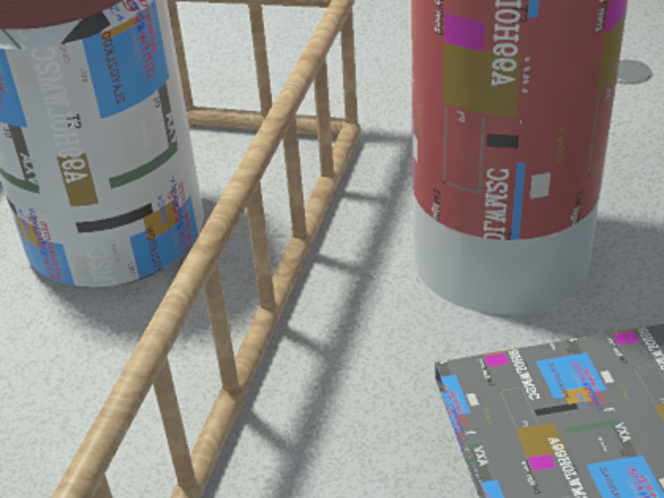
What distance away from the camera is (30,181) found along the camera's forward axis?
417mm

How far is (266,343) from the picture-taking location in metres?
0.415

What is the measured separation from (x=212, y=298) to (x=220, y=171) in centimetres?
17.7

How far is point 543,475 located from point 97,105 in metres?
0.217

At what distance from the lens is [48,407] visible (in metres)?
0.403

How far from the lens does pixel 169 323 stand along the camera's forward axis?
1.035ft

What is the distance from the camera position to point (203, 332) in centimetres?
43.2

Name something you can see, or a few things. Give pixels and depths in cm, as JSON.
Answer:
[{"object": "coin", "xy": [633, 71], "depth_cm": 56.8}, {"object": "jar", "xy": [78, 92], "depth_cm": 38.9}]

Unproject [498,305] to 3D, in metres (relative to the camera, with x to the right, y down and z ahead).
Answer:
(0.069, 0.024, 0.429)

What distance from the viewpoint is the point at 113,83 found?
15.49 inches

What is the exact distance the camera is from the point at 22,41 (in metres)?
0.375

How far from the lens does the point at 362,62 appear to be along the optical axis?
602 millimetres

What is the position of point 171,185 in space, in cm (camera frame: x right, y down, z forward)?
(-7.1, -2.8, 44.1)
